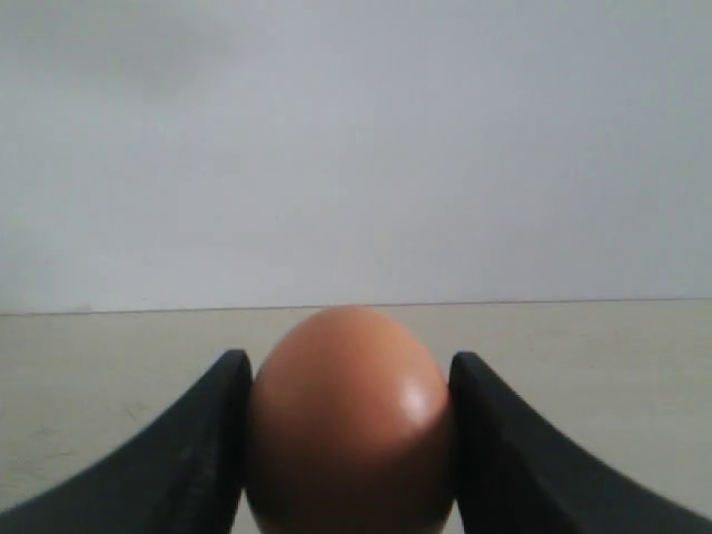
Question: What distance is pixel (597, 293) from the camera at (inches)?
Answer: 21.8

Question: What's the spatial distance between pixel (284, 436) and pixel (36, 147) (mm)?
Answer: 438

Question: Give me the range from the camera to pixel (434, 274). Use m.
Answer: 0.529

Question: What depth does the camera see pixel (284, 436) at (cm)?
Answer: 9.2

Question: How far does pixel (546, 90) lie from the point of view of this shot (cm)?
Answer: 43.6

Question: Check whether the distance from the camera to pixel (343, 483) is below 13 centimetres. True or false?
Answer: True.

